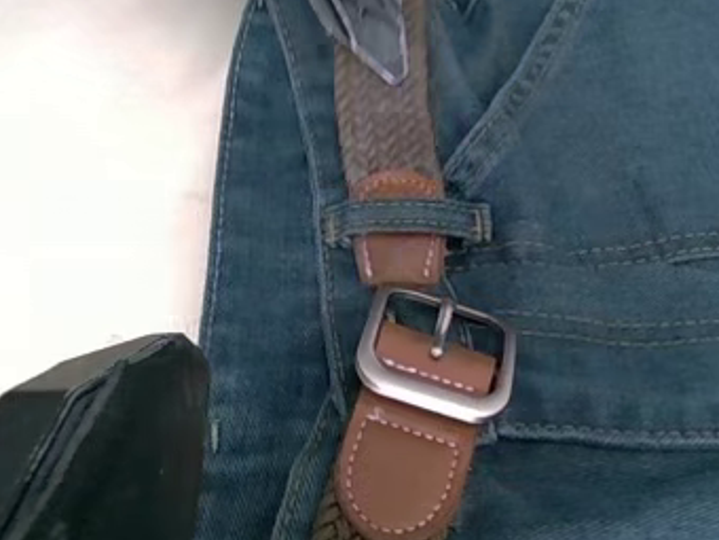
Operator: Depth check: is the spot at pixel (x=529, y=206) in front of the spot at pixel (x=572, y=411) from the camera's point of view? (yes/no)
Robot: No
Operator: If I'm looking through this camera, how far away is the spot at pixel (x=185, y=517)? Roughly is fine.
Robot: The depth of the spot at pixel (x=185, y=517) is 9 cm.
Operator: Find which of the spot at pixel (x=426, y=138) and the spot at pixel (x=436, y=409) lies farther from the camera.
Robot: From the camera's viewpoint, the farther of the spot at pixel (x=426, y=138) and the spot at pixel (x=436, y=409) is the spot at pixel (x=426, y=138).
